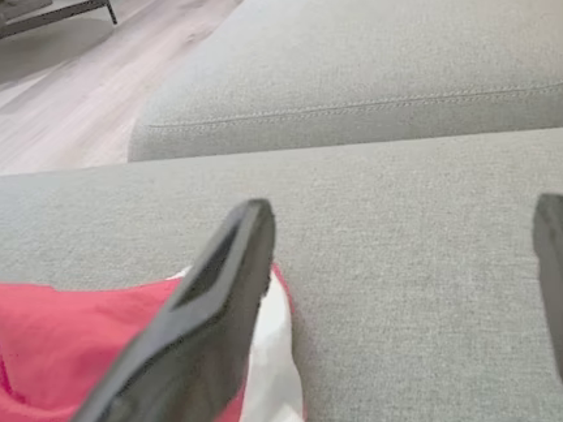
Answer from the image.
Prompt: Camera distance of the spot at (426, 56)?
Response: about 657 mm

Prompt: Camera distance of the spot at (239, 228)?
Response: about 103 mm

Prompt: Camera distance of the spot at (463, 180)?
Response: about 395 mm

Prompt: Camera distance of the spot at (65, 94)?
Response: about 2015 mm

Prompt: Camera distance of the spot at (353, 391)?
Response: about 276 mm

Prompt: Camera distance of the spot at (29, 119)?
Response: about 1879 mm

